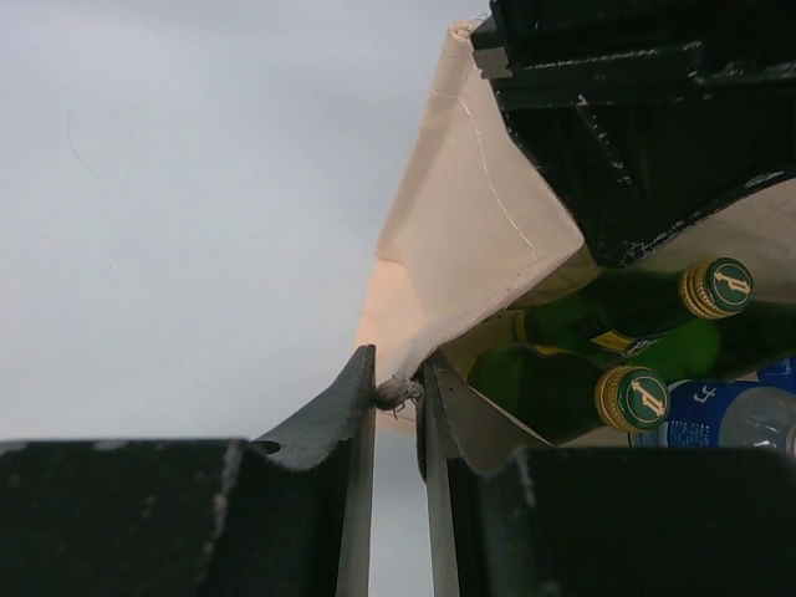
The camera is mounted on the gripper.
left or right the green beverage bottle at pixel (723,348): right
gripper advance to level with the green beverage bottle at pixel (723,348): 7 cm
